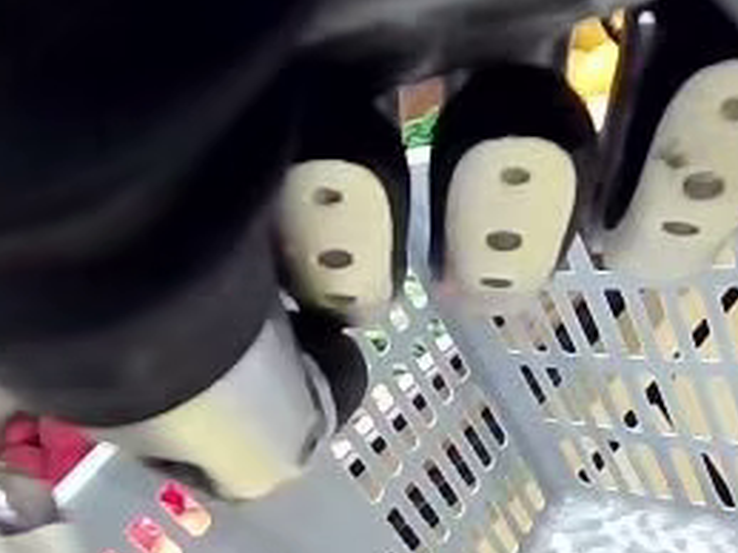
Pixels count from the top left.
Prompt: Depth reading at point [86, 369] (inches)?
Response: 3.2 inches

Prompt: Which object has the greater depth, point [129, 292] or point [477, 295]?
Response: point [477, 295]

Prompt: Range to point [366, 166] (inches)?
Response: 3.6 inches

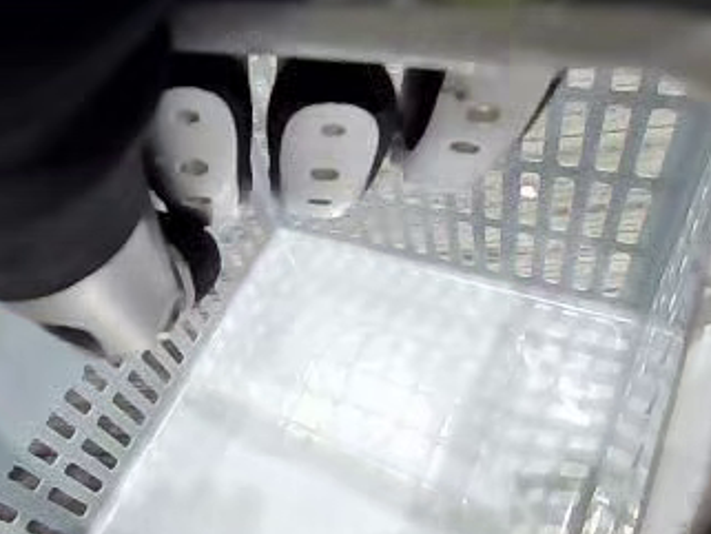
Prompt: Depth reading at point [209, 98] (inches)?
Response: 3.3 inches

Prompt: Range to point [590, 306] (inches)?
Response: 14.4 inches

